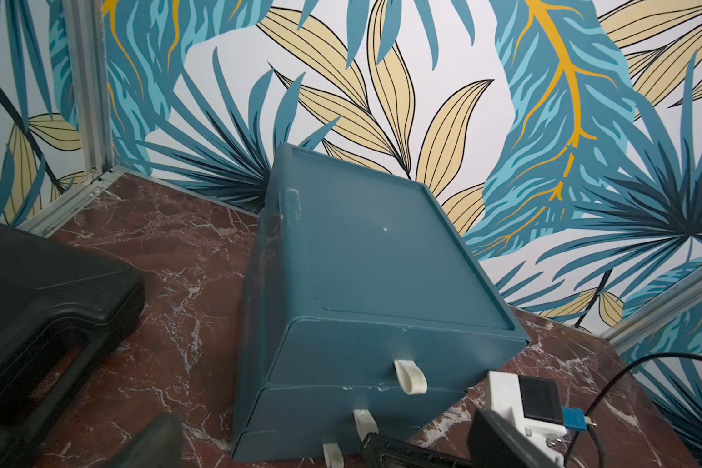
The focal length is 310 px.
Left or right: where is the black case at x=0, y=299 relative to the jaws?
It's left for the black case at x=0, y=299.

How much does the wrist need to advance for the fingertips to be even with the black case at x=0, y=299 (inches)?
Around 6.3 in to go.

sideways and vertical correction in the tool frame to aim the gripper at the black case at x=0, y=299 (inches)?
It's 11.3 in to the left and 2.7 in down.

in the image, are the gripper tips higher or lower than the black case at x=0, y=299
In the image, the gripper tips appear lower than the black case at x=0, y=299.

